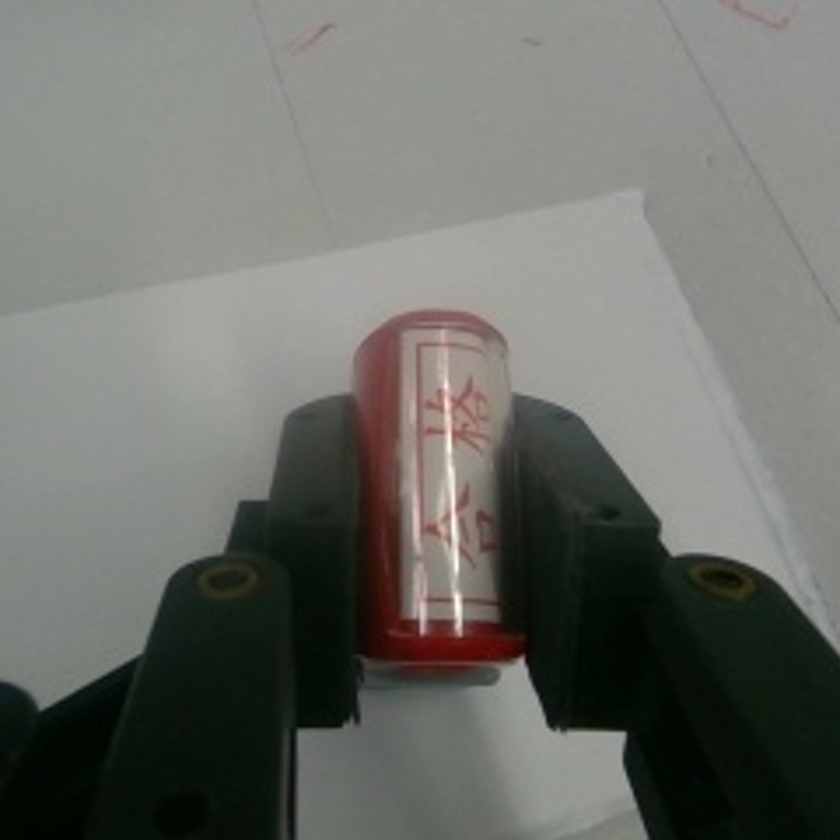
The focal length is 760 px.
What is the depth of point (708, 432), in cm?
13.8
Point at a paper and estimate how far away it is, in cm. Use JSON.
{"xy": [75, 421], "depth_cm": 13.6}
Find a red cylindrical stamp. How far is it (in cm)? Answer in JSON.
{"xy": [428, 358], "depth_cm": 9.4}
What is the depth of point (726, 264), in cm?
15.4
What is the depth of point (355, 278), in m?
0.15
